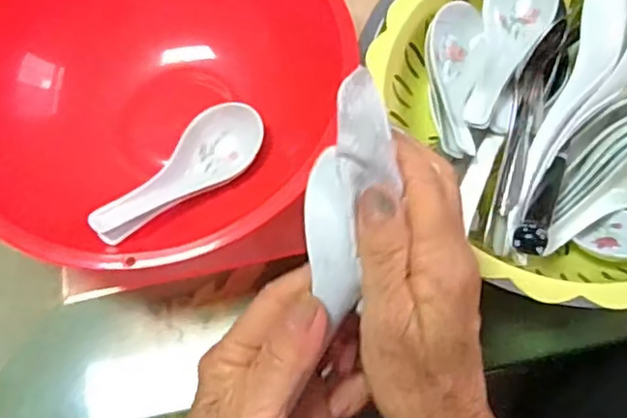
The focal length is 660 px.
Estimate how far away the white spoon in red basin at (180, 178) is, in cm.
42.7
